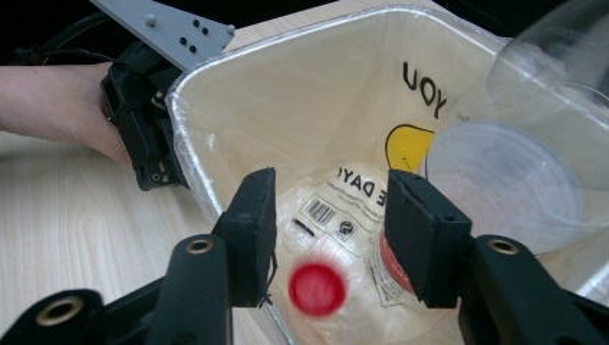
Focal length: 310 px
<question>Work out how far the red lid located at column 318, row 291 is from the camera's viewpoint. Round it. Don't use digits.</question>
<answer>twenty-two centimetres</answer>
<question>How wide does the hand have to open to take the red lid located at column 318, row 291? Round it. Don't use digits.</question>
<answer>four centimetres</answer>
